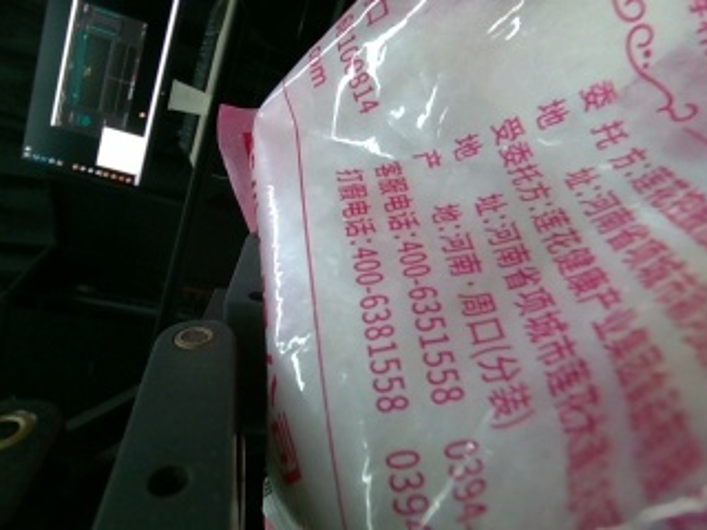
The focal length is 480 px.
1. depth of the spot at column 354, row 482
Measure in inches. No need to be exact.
About 3 in
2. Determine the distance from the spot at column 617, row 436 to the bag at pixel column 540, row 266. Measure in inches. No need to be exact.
About 1 in
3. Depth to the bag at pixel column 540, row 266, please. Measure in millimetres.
About 86 mm
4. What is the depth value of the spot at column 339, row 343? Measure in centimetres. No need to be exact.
About 8 cm
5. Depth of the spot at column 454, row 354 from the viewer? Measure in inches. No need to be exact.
About 3 in
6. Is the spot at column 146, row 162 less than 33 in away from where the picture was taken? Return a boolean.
False
